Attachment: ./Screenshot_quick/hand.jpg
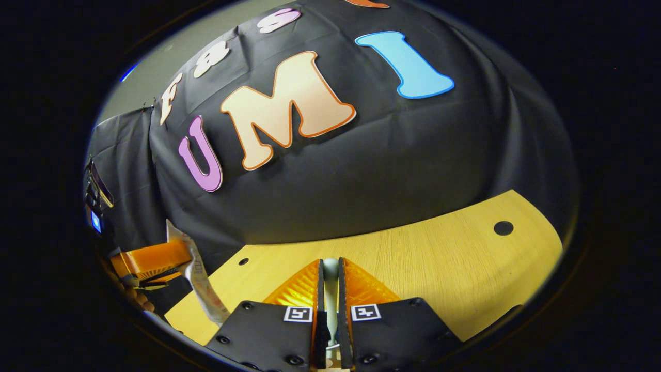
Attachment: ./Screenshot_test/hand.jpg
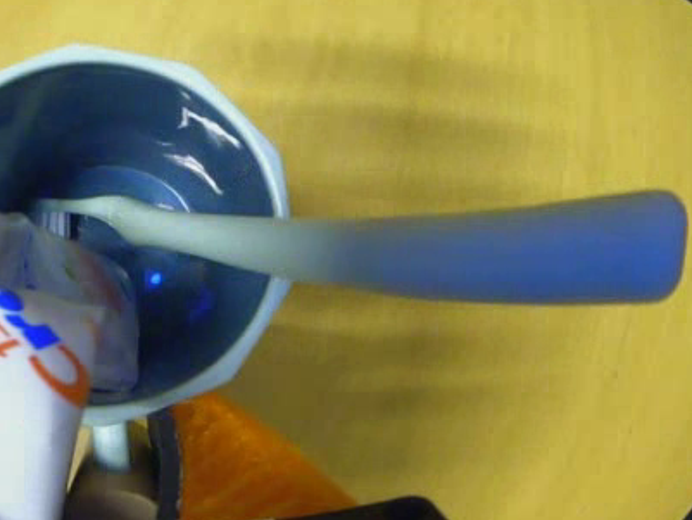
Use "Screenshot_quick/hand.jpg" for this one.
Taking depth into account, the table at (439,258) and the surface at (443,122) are 32.8 cm apart.
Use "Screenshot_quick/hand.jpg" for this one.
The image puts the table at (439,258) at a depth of 24.3 cm.
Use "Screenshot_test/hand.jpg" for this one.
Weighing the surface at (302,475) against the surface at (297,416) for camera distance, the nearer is the surface at (302,475).
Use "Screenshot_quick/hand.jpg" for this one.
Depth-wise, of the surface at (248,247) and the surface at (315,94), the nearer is the surface at (315,94).
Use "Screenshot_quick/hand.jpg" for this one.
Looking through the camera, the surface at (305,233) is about 52.3 cm away.
